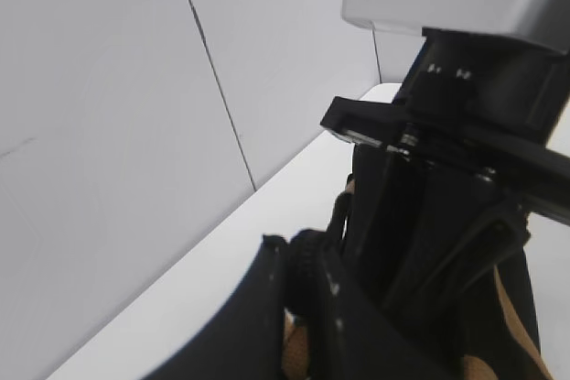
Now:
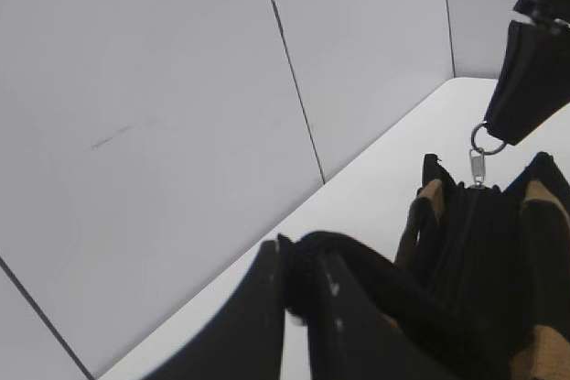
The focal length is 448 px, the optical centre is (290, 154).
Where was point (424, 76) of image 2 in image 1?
[351, 82]
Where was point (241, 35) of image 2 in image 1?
[159, 40]
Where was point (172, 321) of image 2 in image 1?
[92, 345]
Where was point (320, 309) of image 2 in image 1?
on the gripper
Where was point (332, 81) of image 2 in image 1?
[259, 88]
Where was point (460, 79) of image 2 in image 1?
[385, 84]
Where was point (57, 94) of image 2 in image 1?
out of view
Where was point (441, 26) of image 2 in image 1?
[365, 33]
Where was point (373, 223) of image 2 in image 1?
[303, 228]
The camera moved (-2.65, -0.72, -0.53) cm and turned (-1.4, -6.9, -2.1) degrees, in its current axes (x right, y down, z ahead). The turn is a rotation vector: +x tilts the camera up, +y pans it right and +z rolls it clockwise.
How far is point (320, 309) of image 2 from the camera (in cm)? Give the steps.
Same point in image 1: it moves with the camera, so can't triangulate
Estimated depth ≈ 8.6 cm
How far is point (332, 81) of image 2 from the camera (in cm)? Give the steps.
Same point in image 1: (259, 88)
Lens distortion: small
With the camera's turn undone = (259, 88) rotated by (1.4, 6.9, 2.1) degrees = (316, 77)
Parallax in x = 316 - 332 = -16 px
Pixels from centre = 316 - 290 = 26 px
Depth = (focal length * move right - pixels from centre * move ahead) / parallax = (448 * (-2.65) - 26 * (-0.53)) / (-16) = (-1187.2 - (-13.78)) / (-16) = -1173.42 / (-16) = 73.3 cm
